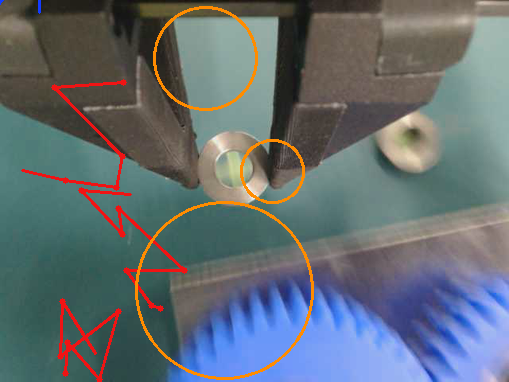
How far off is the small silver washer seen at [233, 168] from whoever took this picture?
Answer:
0.214 metres
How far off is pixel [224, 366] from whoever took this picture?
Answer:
0.142 metres
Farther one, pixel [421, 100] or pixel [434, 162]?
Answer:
Pixel [434, 162]
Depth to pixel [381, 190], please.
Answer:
0.216 metres
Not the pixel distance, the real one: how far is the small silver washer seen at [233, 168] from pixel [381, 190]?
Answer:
0.062 metres
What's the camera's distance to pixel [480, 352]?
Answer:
0.148 metres
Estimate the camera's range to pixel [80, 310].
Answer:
0.211 metres
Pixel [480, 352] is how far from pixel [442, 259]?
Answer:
0.045 metres
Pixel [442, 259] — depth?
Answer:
0.188 metres
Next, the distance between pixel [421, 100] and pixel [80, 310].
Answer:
0.173 metres
